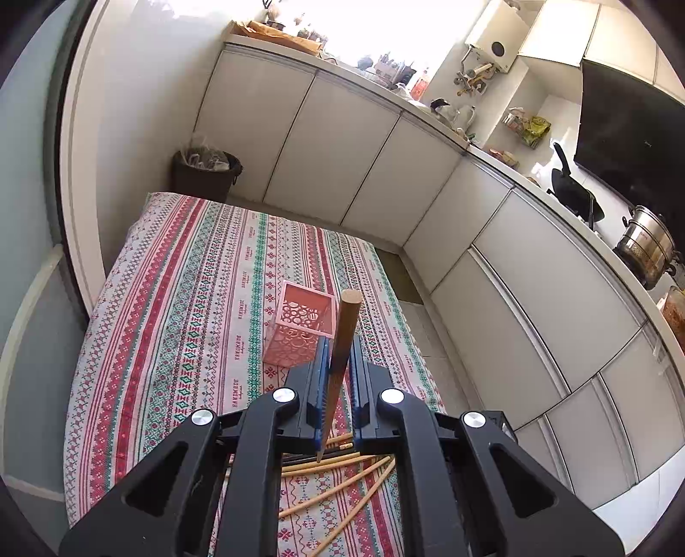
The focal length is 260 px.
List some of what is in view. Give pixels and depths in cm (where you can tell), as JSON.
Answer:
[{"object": "steel pot", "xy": [647, 249]}, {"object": "dark bin", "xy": [206, 172], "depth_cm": 72.7}, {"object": "pink perforated holder", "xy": [300, 326]}, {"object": "brown wooden chopstick", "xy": [345, 339], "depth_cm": 10.2}]

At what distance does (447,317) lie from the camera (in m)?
1.064

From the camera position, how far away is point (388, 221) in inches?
52.10

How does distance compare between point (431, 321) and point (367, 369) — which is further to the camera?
point (431, 321)

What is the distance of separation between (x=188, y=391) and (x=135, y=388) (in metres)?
0.071

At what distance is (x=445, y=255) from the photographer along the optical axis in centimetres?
114.3

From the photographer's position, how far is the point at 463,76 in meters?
1.184

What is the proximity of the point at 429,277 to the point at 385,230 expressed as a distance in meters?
0.337

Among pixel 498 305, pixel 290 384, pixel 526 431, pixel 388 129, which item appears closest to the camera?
pixel 290 384

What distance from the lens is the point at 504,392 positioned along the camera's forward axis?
0.720 meters

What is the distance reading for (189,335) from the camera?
0.316 m

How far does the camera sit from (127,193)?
46.9cm

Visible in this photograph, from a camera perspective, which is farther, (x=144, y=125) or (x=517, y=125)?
(x=517, y=125)

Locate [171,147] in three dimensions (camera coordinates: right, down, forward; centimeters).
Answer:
(-57.4, -44.7, 66.6)

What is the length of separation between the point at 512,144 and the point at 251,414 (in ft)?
6.178

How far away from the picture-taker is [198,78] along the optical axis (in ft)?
1.934

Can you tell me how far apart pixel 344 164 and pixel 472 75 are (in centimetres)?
115.5

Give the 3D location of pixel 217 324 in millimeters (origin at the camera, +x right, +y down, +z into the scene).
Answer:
(-183, 64, 354)
